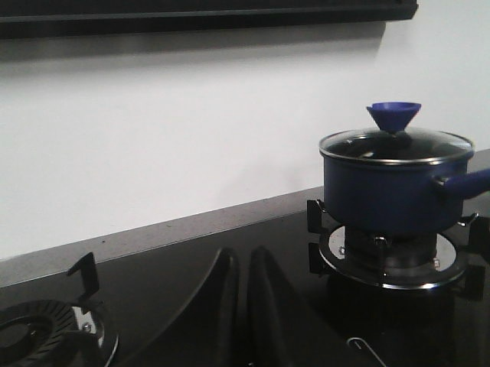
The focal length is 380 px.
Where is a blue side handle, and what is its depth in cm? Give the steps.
Pixel: (465, 186)
Edge pixels: (465, 174), (470, 198)
Size in pixels = sqrt((470 - 465)^2 + (198 - 174)^2) = 25 px
Physical size: about 2.3 cm
Depth = focal length * physical size / size in pixels = 380 * 2.3 / 25 = 35.0 cm
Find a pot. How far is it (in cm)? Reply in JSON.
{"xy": [399, 181], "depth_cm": 39.0}
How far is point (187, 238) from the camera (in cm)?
58.7
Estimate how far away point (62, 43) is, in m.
0.531
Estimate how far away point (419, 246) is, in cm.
44.2
